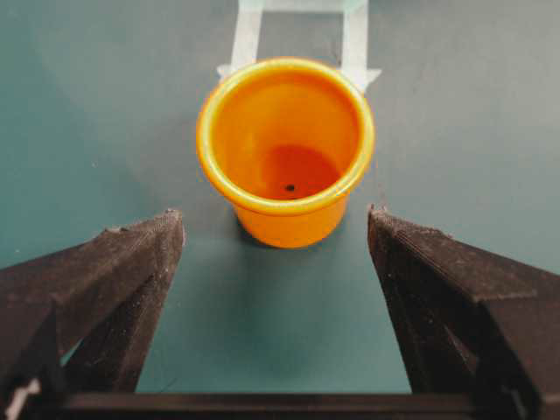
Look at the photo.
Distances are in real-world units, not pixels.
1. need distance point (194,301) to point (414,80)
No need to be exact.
approximately 5 in
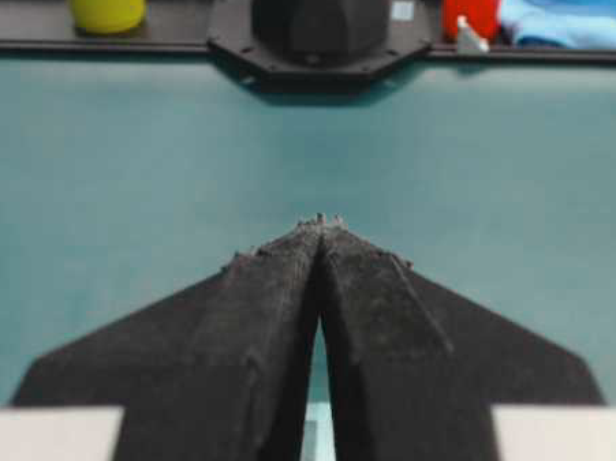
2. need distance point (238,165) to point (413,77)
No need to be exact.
approximately 9 in
